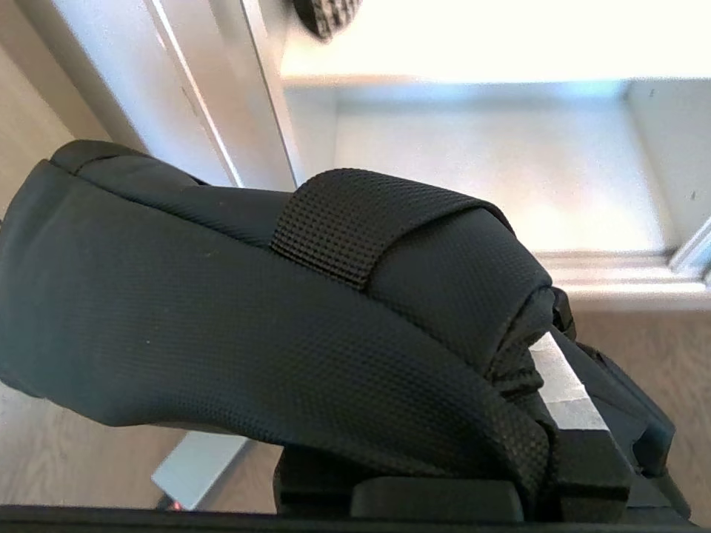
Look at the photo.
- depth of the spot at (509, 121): 1210 mm
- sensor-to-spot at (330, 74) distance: 660 mm
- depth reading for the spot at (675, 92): 992 mm
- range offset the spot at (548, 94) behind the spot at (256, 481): 351 mm
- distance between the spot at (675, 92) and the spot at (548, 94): 322 mm
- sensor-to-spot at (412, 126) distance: 1227 mm
